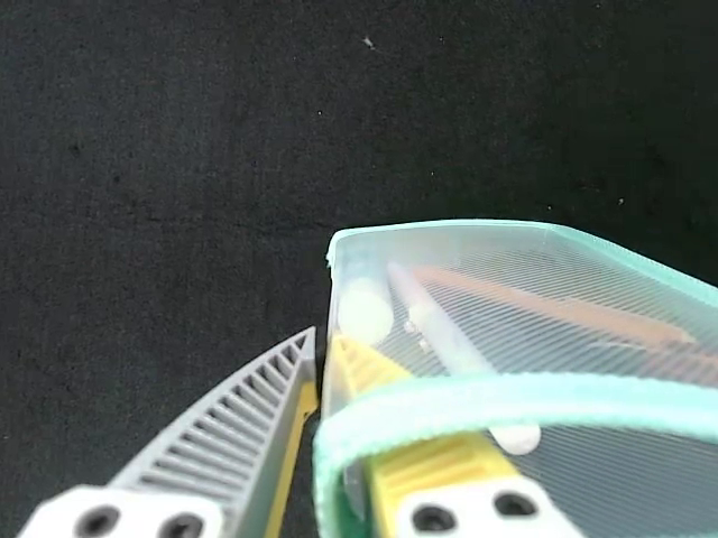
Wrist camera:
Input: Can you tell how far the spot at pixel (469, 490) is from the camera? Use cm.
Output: 7.4 centimeters
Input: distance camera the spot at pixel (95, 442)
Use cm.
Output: 25.4 centimeters
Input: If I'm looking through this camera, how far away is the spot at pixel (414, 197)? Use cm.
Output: 24.5 centimeters
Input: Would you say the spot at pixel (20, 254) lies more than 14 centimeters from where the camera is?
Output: yep
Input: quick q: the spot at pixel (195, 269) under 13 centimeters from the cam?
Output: nope
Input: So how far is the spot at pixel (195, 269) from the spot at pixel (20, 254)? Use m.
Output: 0.086 meters
